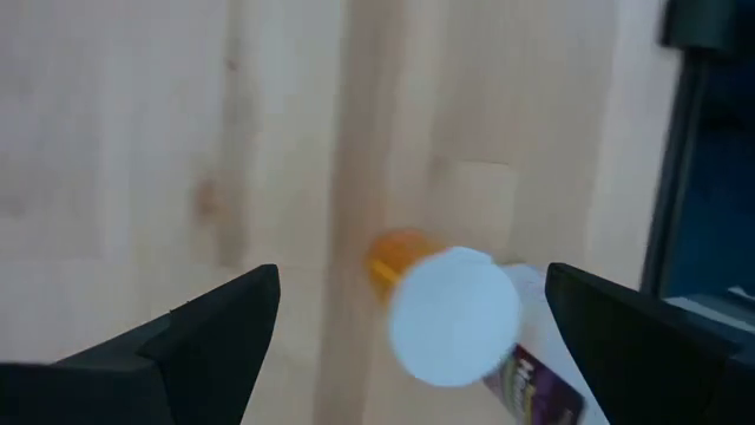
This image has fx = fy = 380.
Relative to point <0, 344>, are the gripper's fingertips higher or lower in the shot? In the shot, the gripper's fingertips appear higher than point <0, 344>.
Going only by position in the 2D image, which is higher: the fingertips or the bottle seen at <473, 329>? The fingertips are higher in the 2D image.
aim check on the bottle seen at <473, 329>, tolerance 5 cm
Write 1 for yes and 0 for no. 1
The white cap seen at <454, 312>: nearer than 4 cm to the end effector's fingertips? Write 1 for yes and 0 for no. 1
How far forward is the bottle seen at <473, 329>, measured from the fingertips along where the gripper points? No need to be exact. Looks like 1 cm.
